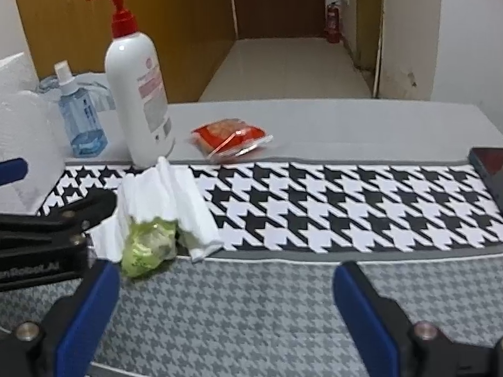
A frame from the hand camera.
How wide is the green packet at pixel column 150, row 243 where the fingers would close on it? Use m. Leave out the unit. 0.040
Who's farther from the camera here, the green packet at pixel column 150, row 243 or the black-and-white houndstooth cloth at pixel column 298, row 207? black-and-white houndstooth cloth
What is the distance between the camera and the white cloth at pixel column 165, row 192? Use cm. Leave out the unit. 27.5
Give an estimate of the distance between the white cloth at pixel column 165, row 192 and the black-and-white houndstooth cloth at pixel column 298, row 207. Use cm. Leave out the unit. 11.5
